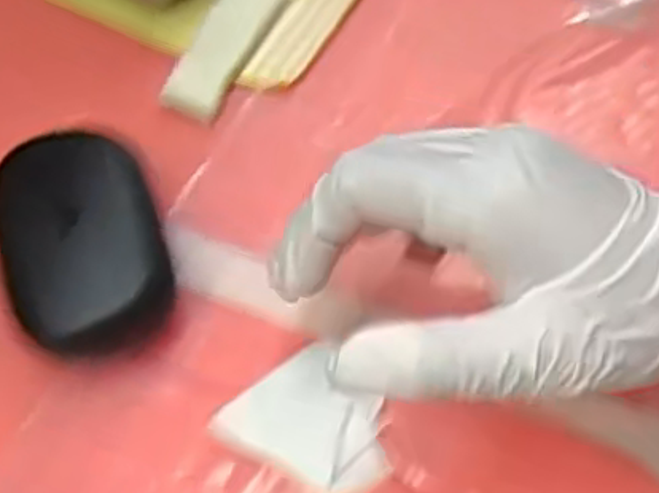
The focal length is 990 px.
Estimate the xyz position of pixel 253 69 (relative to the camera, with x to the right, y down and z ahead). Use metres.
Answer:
(-0.031, -0.072, 0.405)

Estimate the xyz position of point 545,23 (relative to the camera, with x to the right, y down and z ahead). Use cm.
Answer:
(9.1, -9.4, 41.6)

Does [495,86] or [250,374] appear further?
[495,86]

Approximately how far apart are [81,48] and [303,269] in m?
0.19

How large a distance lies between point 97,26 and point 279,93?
0.277 feet

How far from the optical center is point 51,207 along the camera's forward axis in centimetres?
33.8

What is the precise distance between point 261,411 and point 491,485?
79 mm

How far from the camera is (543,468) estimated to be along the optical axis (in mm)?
324

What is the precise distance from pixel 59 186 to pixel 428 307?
0.14 m

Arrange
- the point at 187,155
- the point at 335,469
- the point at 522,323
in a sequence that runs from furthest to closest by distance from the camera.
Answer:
the point at 187,155 > the point at 335,469 > the point at 522,323

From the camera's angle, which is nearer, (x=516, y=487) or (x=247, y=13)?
(x=516, y=487)

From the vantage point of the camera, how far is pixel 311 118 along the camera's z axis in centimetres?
39.9

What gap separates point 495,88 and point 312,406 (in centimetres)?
15.8

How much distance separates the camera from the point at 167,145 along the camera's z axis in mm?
391

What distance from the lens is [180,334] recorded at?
0.35 metres

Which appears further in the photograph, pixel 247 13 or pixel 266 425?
pixel 247 13

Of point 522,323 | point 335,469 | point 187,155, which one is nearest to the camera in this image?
point 522,323

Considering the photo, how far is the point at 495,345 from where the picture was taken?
0.825 feet

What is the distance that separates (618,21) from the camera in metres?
0.41

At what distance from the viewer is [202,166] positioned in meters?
0.39

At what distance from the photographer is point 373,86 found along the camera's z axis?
405mm

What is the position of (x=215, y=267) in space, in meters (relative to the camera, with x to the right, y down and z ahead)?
(-0.041, 0.008, 0.359)
